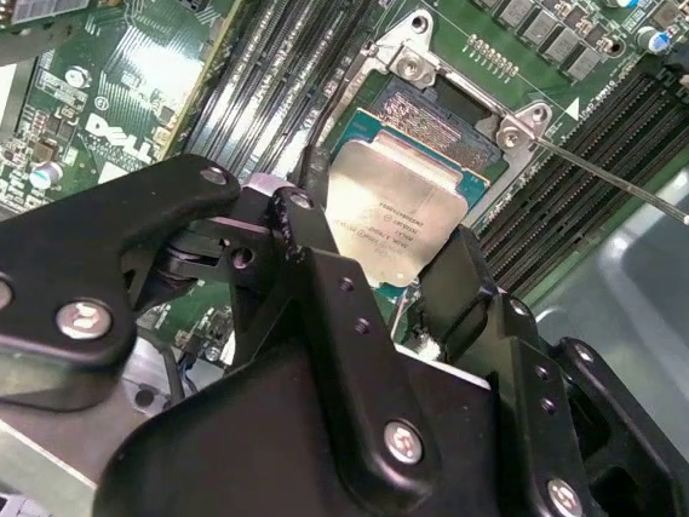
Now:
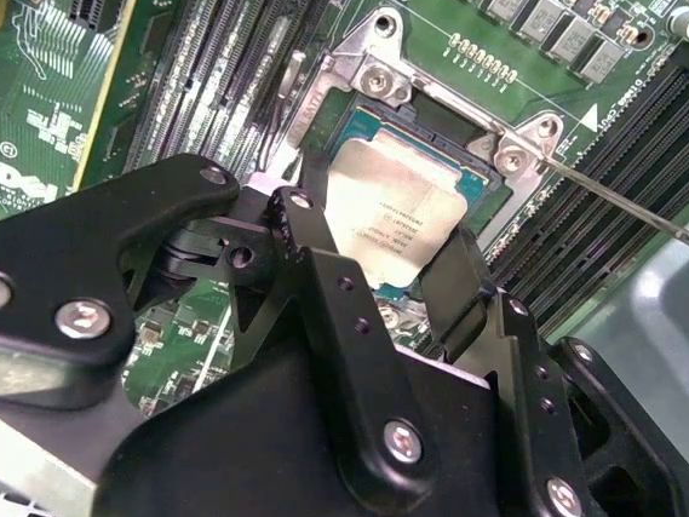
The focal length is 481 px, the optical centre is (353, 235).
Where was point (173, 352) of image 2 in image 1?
[209, 293]
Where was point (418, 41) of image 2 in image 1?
[443, 38]
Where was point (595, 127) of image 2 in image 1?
[576, 116]
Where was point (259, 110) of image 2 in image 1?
[314, 84]
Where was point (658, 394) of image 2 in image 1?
[614, 331]
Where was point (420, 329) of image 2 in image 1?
hidden
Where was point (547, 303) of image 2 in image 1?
[531, 261]
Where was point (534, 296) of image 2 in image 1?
[520, 255]
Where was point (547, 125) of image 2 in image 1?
[539, 112]
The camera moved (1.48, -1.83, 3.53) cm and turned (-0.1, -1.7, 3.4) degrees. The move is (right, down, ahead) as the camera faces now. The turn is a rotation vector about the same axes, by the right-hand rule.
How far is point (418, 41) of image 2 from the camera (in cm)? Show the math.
Match in image 1: (443, 38)
Lens distortion: small
Corrected for the turn = (443, 38) rotated by (0.1, 1.7, -3.4) degrees = (446, 30)
Disparity in x = 446 - 418 = 28 px
Pixels from centre = 446 - 353 = 93 px
Depth = (focal length * move right - pixels from centre * move ahead) / disparity = (481 * 1.48 - 93 * 3.53) / 28 = (711.88 - 328.29) / 28 = 383.59 / 28 = 13.7 cm
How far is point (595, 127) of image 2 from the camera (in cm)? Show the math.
Match in image 1: (576, 116)
Lens distortion: small
Corrected for the turn = (576, 116) rotated by (0.1, 1.7, -3.4) degrees = (586, 100)
Disparity in y = 100 - 127 = -27 px
Pixels from centre = 100 - 235 = -135 px
Depth = (focal length * move down - pixels from centre * move ahead) / disparity = (481 * (-1.83) - (-135) * 3.53) / (-27) = (-880.23 - (-476.55)) / (-27) = -403.68 / (-27) = 15.0 cm
